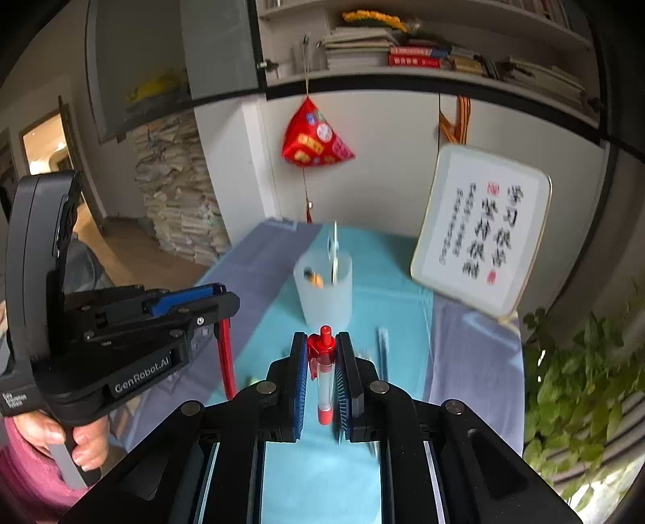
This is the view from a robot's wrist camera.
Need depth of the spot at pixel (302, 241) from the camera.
~52.6 cm

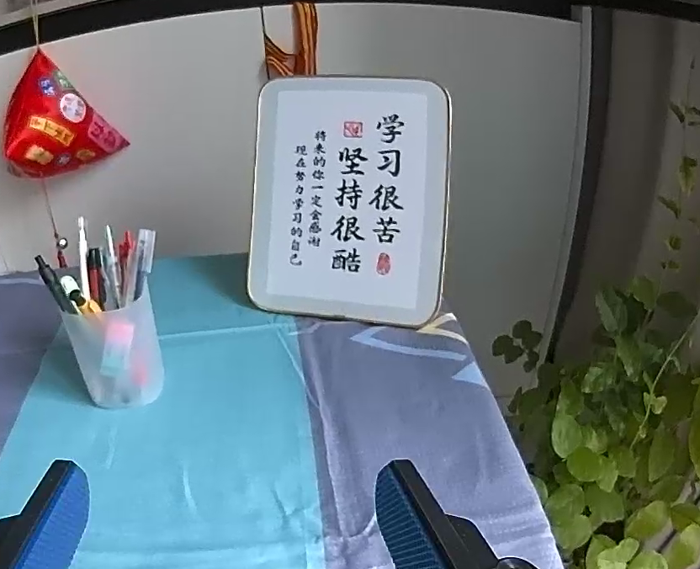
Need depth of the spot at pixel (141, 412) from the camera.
~37.9 cm

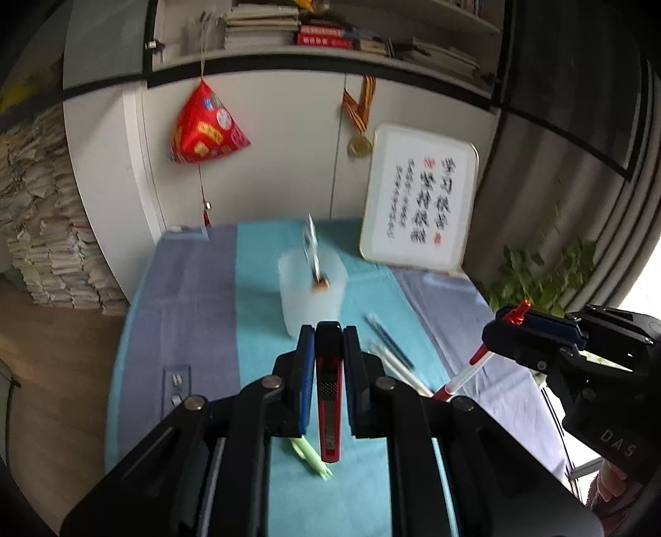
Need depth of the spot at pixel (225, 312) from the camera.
~32.0 cm

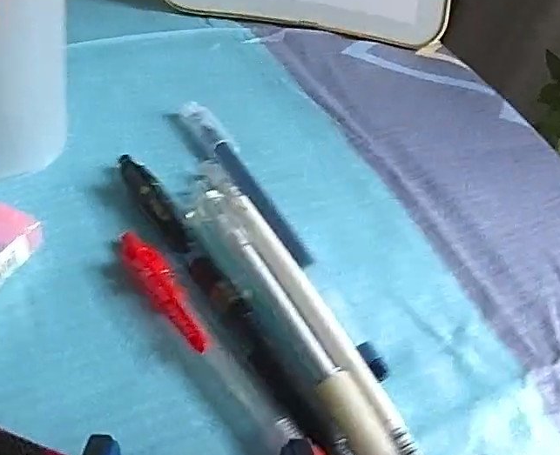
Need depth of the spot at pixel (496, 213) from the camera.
~23.4 cm

